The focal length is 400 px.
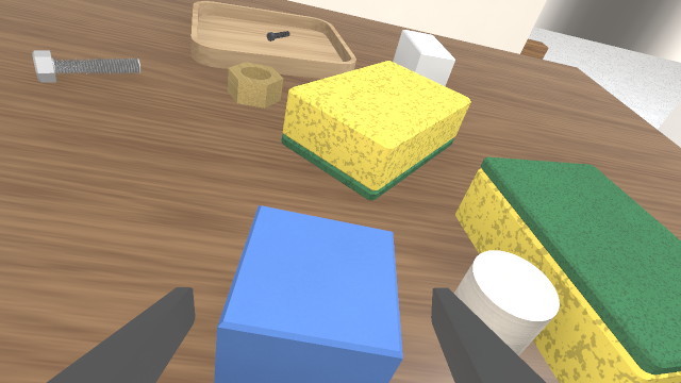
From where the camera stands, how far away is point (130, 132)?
0.713 feet

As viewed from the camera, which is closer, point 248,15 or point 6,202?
point 6,202

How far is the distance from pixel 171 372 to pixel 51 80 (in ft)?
0.672

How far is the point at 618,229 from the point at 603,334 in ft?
0.193

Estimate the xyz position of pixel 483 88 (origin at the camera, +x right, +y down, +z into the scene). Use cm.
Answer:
(14.4, -10.3, 40.2)

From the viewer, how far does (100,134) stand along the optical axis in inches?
8.28

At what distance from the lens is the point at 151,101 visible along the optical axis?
247 millimetres

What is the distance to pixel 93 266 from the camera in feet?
0.485

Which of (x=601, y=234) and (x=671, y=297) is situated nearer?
(x=671, y=297)

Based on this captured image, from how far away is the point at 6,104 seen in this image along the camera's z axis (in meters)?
0.213

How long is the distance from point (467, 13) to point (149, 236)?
0.694 metres

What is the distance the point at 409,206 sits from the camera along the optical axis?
21.9 centimetres

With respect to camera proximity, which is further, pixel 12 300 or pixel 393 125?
pixel 393 125

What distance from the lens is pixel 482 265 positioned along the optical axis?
15.2 cm

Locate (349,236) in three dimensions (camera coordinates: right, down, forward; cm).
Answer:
(0.3, 1.4, 12.4)

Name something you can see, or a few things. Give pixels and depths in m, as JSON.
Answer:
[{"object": "cylinder", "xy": [509, 297], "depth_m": 0.142}, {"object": "nut", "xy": [252, 87], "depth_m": 0.261}, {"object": "block", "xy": [311, 304], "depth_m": 0.102}, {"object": "tray", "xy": [253, 36], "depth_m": 0.367}, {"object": "sponge", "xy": [585, 266], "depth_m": 0.147}, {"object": "bolt", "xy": [92, 66], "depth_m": 0.246}]

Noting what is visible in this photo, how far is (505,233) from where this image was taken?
18.0 centimetres

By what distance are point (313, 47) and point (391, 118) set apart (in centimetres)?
19.7
